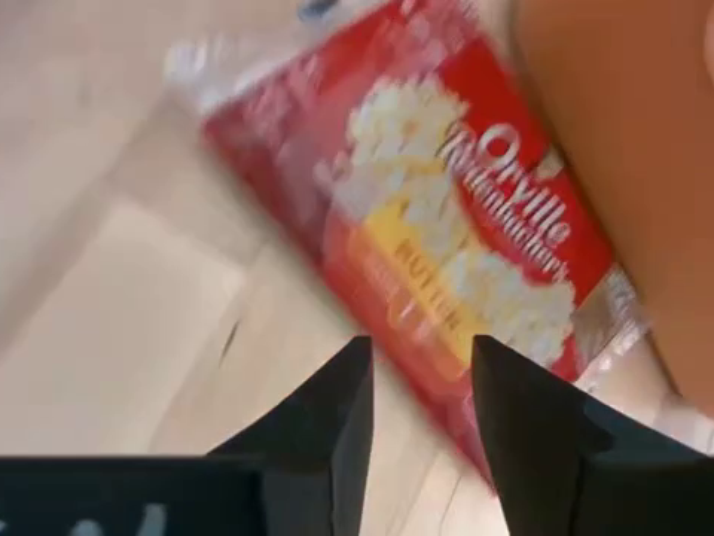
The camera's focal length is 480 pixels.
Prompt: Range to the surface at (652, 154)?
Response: 16.1 cm.

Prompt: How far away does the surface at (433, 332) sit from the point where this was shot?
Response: 15.6 cm.

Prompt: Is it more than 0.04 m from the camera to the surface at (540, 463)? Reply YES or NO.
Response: YES.

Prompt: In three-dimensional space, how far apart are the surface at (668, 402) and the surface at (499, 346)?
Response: 19.3 cm.

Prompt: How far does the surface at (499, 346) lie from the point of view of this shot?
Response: 9.7 cm.

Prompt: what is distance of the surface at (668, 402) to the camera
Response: 23.2 cm.

